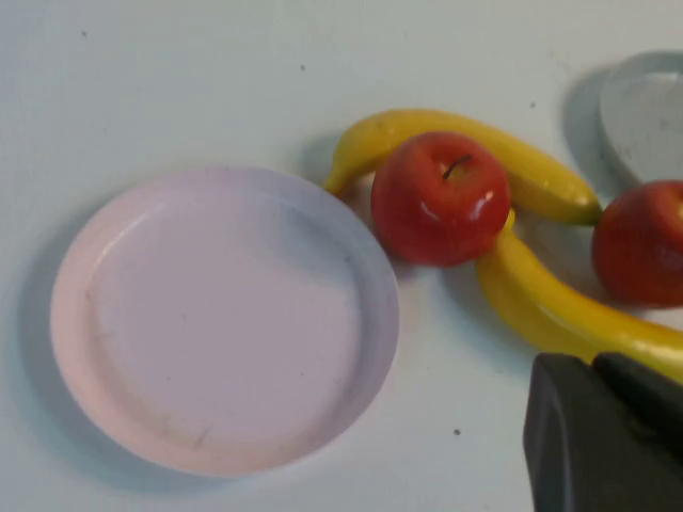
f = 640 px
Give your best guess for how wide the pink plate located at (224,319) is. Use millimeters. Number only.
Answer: 184
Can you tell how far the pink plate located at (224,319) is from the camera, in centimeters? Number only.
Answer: 35.5
